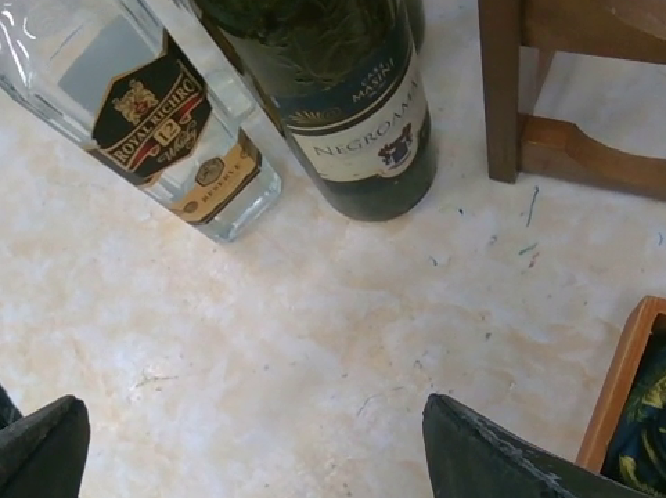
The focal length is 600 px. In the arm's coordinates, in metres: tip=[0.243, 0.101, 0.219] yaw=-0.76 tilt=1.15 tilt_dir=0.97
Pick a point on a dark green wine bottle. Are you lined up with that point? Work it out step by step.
Dark green wine bottle: pixel (321, 42)
Spot straight below the gripper: (386, 450)
Gap right in the image ≈ 0.010 m (measured parallel to the ground, though from here the point appears left of the landing spot)
Gap up in the image ≈ 0.133 m
Image right, in the arm's axes = (cos(yaw), sin(yaw)) = (cos(-0.76), sin(-0.76)) = (0.725, -0.689)
Image up, in the arm's axes = (-sin(yaw), cos(yaw)) = (0.689, 0.725)
Move = gap right × image right + gap up × image up = 0.010 × (0.725, -0.689) + 0.133 × (0.689, 0.725) = (0.099, 0.090) m
Target = tip + move = (0.243, 0.101) + (0.099, 0.090) = (0.342, 0.191) m
Distance to move = √(0.099² + 0.090²) = 0.134 m
Lined up (within 0.02 m)? 0.134 ≥ 0.02, so no
